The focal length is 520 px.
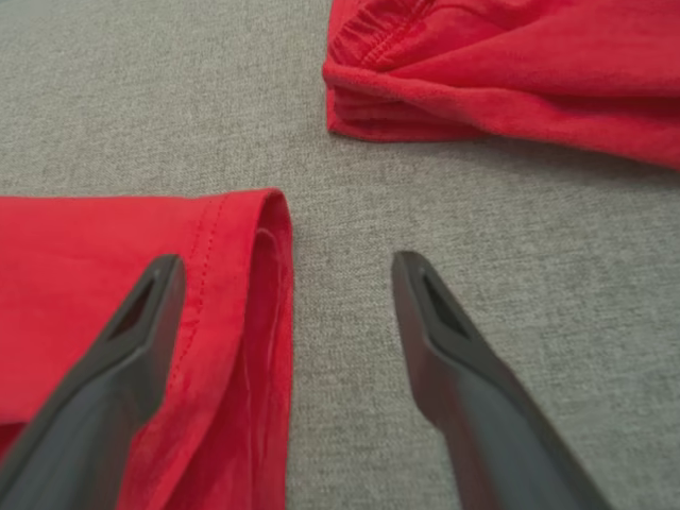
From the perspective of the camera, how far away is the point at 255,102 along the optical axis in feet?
0.660

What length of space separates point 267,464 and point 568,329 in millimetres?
83

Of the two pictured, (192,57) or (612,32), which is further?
(192,57)

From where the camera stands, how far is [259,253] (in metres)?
0.152

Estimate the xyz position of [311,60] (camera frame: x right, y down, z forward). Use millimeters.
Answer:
(-11, -80, 212)

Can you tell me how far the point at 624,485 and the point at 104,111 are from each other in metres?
0.217

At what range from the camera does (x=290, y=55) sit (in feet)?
0.709

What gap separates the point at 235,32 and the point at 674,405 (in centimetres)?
21.1

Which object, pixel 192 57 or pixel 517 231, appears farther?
pixel 192 57

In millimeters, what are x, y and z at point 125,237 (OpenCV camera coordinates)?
(-65, -5, 153)

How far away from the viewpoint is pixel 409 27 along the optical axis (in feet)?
0.557

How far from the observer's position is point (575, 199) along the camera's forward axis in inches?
6.34

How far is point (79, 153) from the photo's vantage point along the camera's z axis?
7.88 inches

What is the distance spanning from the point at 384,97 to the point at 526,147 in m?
0.047

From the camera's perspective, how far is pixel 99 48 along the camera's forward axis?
24.7 cm

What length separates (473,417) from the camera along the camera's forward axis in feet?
0.251

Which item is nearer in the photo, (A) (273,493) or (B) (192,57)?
(A) (273,493)

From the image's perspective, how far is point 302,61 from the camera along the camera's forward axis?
21.2cm

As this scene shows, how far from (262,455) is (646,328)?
100mm

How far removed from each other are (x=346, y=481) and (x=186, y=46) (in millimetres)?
198

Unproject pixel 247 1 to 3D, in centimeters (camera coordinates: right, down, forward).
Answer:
(-4.6, -12.7, 25.1)
